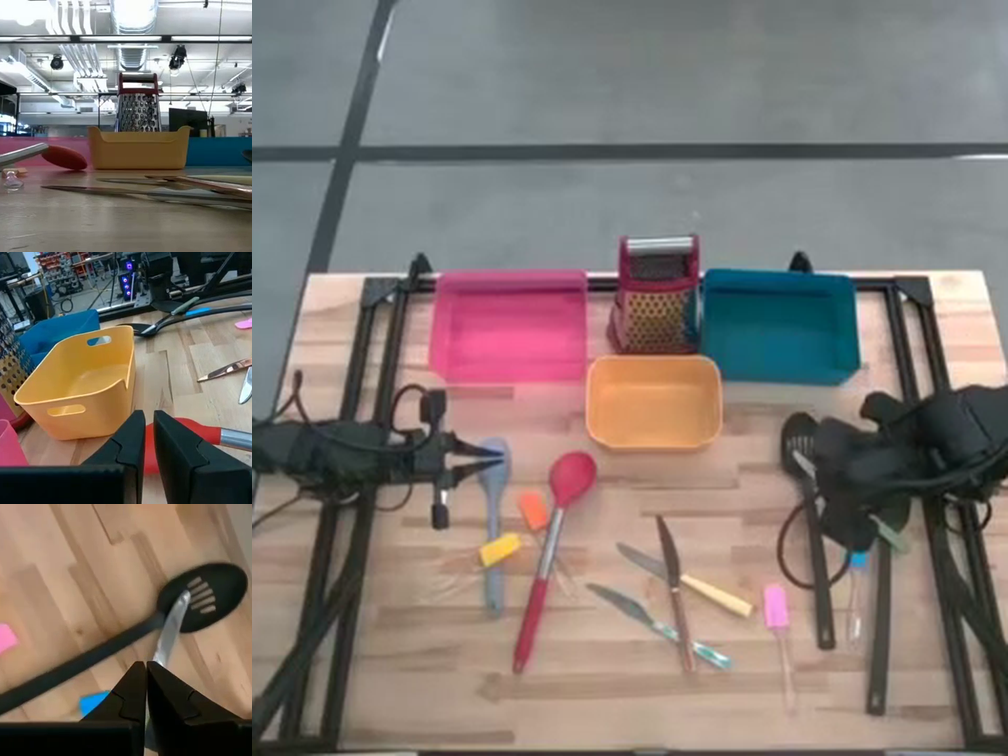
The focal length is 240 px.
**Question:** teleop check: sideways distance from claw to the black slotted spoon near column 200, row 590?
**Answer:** The left-right offset of the black slotted spoon near column 200, row 590 with respect to the end effector is 0.071 m right.

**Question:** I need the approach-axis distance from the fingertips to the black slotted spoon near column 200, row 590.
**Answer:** In the gripper's forward direction, the gap from the tips to the black slotted spoon near column 200, row 590 measures 0.166 m.

